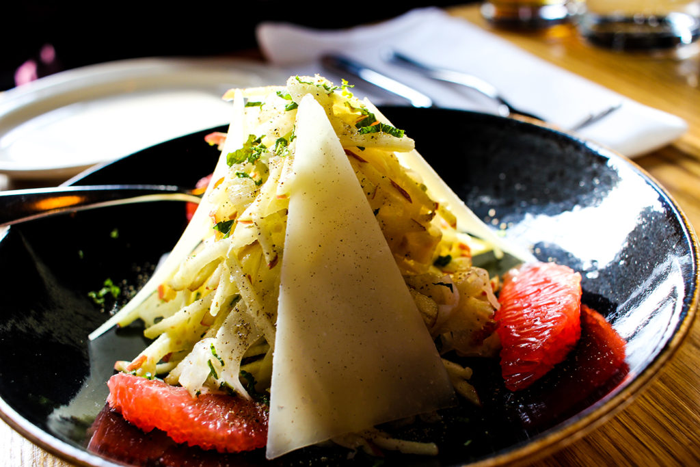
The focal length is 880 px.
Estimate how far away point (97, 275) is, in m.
0.333
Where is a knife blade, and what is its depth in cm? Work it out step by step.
Position in the image: (375, 78)
Opposite edges: (320, 57), (433, 104)
Span in the image = √((433 − 320)² + (104 − 57)²) = 122 px
True span ≈ 6.6 cm
Depth = focal length × true span ÷ span in the image = 880 × 6.6 ÷ 122 = 47.6 cm
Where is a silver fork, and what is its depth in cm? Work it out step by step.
Position in the image: (482, 88)
Opposite edges: (385, 57), (606, 115)
Span in the image = √((606 − 385)² + (115 − 57)²) = 228 px
True span ≈ 12.5 cm
Depth = focal length × true span ÷ span in the image = 880 × 12.5 ÷ 228 = 48.2 cm
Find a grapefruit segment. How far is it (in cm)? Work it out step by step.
Position in the image: (190, 414)
Opposite edges: (110, 392), (266, 435)
Span in the image = √((266 − 110)² + (435 − 392)²) = 162 px
True span ≈ 5.1 cm
Depth = focal length × true span ÷ span in the image = 880 × 5.1 ÷ 162 = 27.7 cm
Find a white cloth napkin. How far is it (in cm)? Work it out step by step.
Position in the image: (480, 63)
Opposite edges: (260, 24), (687, 126)
Span in the image = √((687 − 260)² + (126 − 24)²) = 439 px
True span ≈ 25.5 cm
Depth = focal length × true span ÷ span in the image = 880 × 25.5 ÷ 439 = 51.1 cm
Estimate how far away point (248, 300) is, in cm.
28.8
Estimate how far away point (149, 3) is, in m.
0.695
